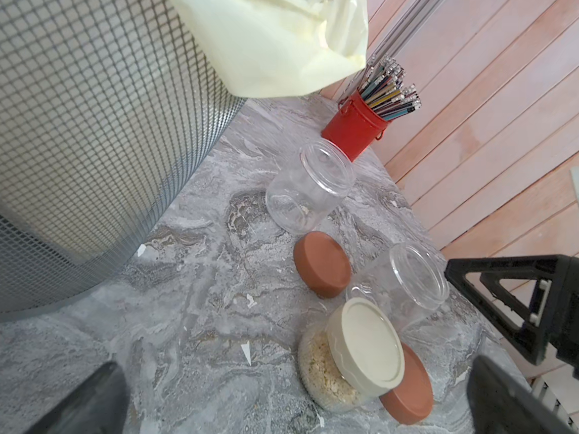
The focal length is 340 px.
Compute the distance along the gripper's forward axis from the finger tips to the closed jar. [centimeters] Return JSON. -> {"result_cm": 13.0}
Which way is the closed jar from the gripper, left or right? Return JSON. -> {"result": "right"}
Relative to my gripper, is the oatmeal on the left or the right? Return JSON. -> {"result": "right"}
